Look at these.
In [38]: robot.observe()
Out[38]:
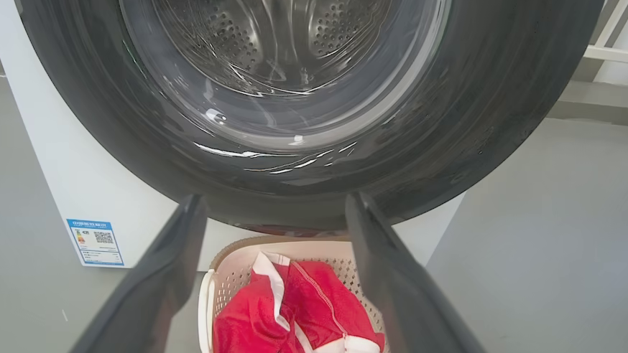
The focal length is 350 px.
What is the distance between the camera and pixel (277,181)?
445 mm
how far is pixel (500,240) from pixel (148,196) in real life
776 mm
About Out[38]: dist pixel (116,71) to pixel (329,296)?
414 mm
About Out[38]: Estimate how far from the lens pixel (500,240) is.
857 mm
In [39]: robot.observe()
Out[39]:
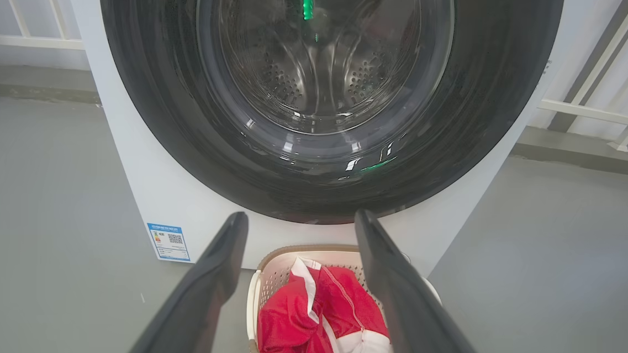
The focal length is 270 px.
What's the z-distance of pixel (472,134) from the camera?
358 mm
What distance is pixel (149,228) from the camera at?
532 mm
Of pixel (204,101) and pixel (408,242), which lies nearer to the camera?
pixel (204,101)
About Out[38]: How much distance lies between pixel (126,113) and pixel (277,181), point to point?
198 mm
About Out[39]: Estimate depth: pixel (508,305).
651 mm
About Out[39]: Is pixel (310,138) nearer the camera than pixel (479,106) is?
no
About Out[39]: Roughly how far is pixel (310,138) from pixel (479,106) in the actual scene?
236 mm
